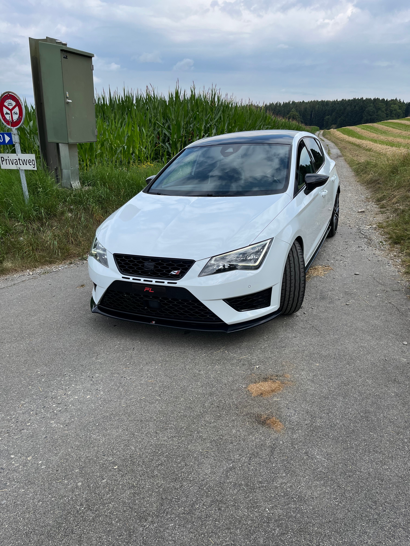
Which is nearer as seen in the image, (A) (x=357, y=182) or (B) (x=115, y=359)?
(B) (x=115, y=359)

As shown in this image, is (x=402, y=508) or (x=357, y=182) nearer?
(x=402, y=508)

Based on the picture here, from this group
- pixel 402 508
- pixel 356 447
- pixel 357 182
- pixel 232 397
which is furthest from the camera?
pixel 357 182

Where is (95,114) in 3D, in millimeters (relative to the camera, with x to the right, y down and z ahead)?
(-2211, -3199, 8297)

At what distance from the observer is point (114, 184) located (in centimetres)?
784

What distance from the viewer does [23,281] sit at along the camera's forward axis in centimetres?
526

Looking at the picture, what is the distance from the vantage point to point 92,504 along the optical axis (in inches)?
78.4

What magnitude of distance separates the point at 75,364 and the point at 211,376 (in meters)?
1.10

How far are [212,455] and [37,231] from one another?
16.8 ft

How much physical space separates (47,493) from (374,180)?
11.4m

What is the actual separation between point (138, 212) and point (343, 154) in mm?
20645

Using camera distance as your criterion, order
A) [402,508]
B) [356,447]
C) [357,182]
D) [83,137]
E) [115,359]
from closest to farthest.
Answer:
[402,508], [356,447], [115,359], [83,137], [357,182]

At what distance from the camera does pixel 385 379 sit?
9.64ft

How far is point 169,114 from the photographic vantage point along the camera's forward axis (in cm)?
1181

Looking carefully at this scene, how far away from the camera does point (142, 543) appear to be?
179cm

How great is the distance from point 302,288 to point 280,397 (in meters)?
1.21

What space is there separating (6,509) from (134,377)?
1.20 m

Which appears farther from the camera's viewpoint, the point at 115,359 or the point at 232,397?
the point at 115,359

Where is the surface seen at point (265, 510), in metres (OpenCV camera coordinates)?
(0.28, 1.11, 1.93)

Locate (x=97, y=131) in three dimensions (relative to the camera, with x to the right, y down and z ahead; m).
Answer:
(-2.31, -3.03, 8.82)

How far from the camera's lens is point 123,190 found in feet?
25.4

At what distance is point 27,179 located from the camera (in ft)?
23.2

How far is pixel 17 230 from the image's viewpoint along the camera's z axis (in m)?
6.27
